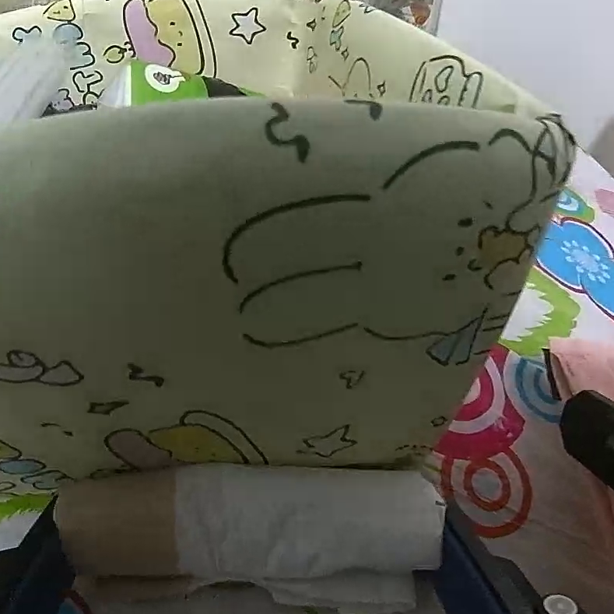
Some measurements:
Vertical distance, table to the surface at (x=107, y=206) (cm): 8.9
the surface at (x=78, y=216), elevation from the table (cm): 8.8
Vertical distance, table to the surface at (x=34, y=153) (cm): 9.6
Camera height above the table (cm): 11.8
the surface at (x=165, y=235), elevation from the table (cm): 8.4
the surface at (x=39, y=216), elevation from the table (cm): 8.9
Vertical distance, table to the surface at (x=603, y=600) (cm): 0.0
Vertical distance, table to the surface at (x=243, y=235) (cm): 8.2
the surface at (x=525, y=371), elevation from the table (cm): 0.0
